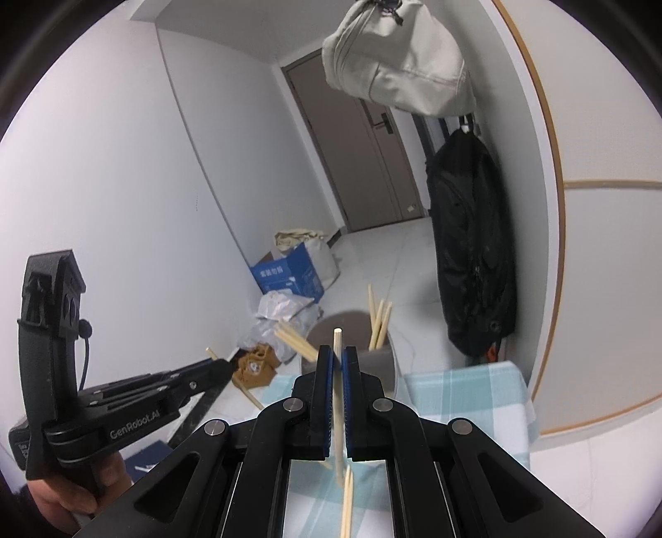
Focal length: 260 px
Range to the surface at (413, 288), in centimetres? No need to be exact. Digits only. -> 137
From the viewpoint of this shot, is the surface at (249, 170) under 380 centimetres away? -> yes
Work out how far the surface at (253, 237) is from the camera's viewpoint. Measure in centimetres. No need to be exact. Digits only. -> 156
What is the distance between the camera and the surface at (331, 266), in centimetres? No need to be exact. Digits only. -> 174
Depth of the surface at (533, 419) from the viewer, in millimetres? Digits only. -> 331
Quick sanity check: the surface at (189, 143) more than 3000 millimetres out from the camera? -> no
